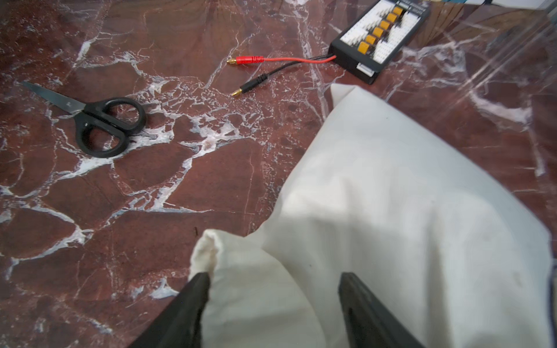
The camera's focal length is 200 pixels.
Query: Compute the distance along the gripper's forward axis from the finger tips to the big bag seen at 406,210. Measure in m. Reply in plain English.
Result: Moving straight along its axis, the tool tip reaches the level of the big bag seen at 406,210 after 0.019 m.
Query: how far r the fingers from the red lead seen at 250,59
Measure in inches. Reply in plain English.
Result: The red lead seen at 250,59 lies roughly 9.3 in from the fingertips.
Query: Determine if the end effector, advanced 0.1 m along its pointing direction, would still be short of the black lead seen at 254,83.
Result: Yes
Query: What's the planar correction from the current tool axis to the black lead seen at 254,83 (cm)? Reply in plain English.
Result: The in-plane displacement from the gripper axis to the black lead seen at 254,83 amounts to 2.5 cm to the left and 7.1 cm up.
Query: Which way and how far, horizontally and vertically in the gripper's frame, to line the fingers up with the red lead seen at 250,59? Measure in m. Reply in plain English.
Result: The alignment correction needed for the red lead seen at 250,59 in the gripper's own frame is 0.032 m to the left and 0.095 m up.
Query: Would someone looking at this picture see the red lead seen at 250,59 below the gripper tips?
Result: No.
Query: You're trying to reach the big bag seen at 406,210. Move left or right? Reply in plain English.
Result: Measured against the claw, the big bag seen at 406,210 lies right.
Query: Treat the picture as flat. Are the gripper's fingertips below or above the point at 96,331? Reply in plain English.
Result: In the picture, the gripper's fingertips are above the point at 96,331.
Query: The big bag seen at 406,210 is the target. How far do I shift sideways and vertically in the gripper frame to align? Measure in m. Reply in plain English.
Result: In the gripper's own frame, pointing the fingers straight at the big bag seen at 406,210 calls for a shift of 0.068 m to the right and 0.026 m up.
